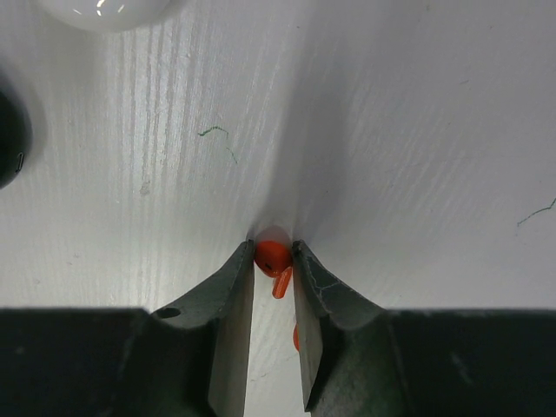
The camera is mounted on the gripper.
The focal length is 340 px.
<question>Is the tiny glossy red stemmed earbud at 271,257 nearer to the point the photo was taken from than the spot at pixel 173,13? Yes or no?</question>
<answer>no</answer>
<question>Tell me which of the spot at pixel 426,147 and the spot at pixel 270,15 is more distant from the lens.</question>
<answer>spot at pixel 426,147</answer>
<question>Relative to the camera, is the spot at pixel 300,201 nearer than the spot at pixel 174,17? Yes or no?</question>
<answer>no</answer>
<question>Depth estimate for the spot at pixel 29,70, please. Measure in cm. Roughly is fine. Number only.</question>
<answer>11</answer>
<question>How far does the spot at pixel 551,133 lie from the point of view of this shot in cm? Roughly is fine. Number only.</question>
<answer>12</answer>
